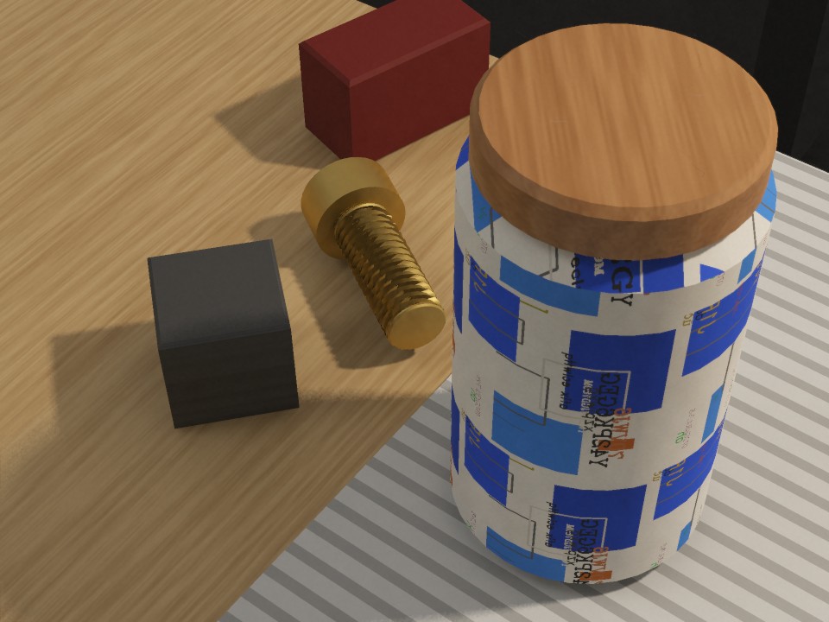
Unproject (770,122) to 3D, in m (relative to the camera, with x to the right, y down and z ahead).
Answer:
(0.076, -0.040, 0.303)

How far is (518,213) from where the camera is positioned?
297mm

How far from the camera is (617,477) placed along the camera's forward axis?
344mm

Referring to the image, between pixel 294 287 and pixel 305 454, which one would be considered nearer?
pixel 305 454

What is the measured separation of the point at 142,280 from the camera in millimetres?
468

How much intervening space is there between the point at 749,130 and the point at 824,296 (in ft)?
0.561

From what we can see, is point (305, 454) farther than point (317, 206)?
No

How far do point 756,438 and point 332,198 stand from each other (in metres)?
0.151

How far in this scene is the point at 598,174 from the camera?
0.292 meters

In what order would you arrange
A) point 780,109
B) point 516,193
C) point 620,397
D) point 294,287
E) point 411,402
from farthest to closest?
point 780,109
point 294,287
point 411,402
point 620,397
point 516,193

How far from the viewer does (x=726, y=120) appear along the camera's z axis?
0.996 ft

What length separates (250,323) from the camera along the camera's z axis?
403 millimetres

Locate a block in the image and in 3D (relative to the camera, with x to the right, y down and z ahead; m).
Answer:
(393,75), at (-0.007, -0.080, 0.484)

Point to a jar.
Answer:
(602, 293)

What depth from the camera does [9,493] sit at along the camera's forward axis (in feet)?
1.343

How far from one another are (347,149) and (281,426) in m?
0.117

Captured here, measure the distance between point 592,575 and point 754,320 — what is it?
0.118 meters

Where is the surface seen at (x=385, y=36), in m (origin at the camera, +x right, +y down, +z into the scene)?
(-0.010, -0.095, 0.491)

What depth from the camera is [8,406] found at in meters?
0.432
